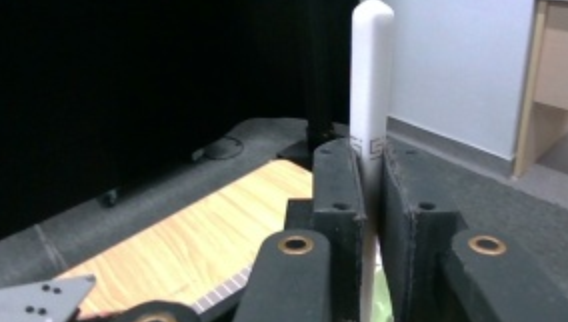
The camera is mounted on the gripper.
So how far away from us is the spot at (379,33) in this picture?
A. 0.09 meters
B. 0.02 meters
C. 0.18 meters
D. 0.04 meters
A
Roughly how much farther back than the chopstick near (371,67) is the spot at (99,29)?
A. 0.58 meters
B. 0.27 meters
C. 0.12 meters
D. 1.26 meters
D
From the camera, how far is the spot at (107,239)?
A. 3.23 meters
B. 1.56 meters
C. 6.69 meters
B
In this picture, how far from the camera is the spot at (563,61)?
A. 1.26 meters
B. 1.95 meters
A
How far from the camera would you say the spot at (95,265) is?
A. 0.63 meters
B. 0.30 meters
A
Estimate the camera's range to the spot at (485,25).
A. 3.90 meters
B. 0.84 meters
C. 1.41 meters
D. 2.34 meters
C
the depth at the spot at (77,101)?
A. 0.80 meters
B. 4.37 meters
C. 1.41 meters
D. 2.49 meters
C
